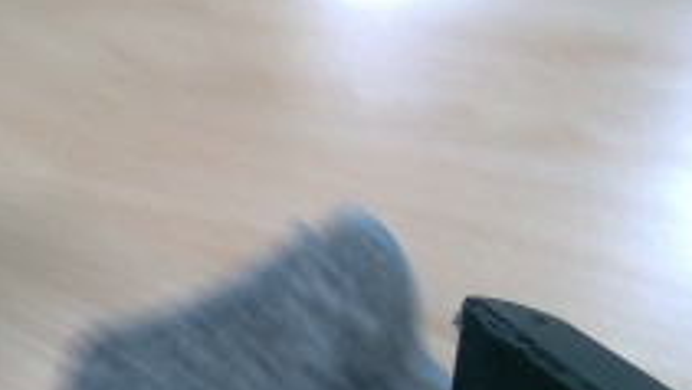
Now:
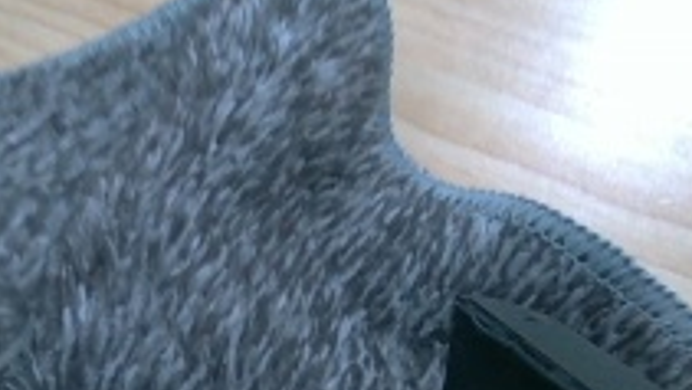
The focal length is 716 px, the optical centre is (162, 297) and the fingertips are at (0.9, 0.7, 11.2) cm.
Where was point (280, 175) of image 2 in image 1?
out of view
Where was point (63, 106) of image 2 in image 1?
[189, 349]
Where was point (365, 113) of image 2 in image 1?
[401, 352]
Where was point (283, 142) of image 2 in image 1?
[338, 372]
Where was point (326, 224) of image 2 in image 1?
out of view
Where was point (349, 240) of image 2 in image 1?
out of view
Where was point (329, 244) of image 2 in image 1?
out of view
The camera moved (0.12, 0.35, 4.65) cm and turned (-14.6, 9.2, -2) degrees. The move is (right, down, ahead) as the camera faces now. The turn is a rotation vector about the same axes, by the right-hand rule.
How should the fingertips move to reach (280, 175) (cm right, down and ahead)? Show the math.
In image 1: out of view, so can't triangulate
Estimated depth: about 12.1 cm
Right of the camera = (x - centre x) * depth / focal length = (280 - 162) * 12.1 / 716 = 2.0 cm
Down from the camera = (y - centre y) * depth / focal length = (175 - 297) * 12.1 / 716 = -2.1 cm
Offset = (right, down, depth) - fingertips = (2.0, -2.1, 12.1) - (0.9, 0.7, 11.2) = (1.1, -2.8, 0.9) cm
Would closing now pinch that exact spot? no
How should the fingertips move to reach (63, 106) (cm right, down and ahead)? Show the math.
In image 1: (189, 349)
Lens distortion: small
With the camera's turn undone = (189, 349) rotated by (14.6, -9.2, 2) degrees = (74, 163)
Parallax in y = 163 - 106 = 57 px
Pixels from centre = 163 - 297 = -134 px
Depth = (focal length * move down - pixels from centre * move ahead) / parallax = (716 * 0.35 - (-134) * 4.65) / 57 = (250.6 - (-623.1)) / 57 = 873.7 / 57 = 15.3 cm
Right of the camera = (x - centre x) * depth / focal length = (63 - 162) * 15.3 / 716 = -2.1 cm
Down from the camera = (y - centre y) * depth / focal length = (106 - 297) * 15.3 / 716 = -4.1 cm
Offset = (right, down, depth) - fingertips = (-2.1, -4.1, 15.3) - (0.9, 0.7, 11.2) = (-3.0, -4.8, 4.1) cm
Would closing now pinch that exact spot? no
